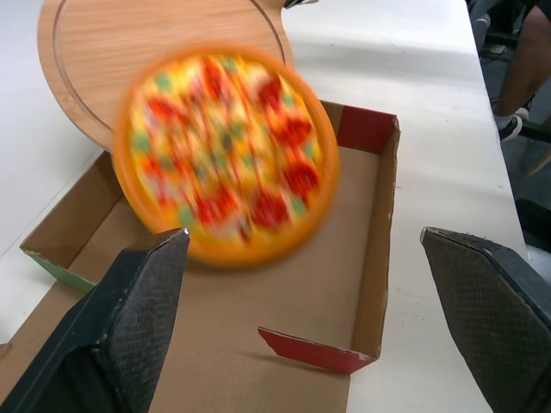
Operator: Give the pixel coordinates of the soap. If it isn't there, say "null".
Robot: null
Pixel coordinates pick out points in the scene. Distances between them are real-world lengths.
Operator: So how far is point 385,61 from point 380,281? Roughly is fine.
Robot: About 350 mm.
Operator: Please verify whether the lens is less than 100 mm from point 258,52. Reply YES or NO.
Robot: NO.
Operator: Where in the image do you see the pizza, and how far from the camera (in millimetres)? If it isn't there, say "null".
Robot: 225,151, 245 mm
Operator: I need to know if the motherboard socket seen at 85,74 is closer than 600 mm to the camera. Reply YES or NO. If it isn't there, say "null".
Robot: null
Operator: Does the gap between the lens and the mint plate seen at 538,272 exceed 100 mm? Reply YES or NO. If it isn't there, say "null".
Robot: null
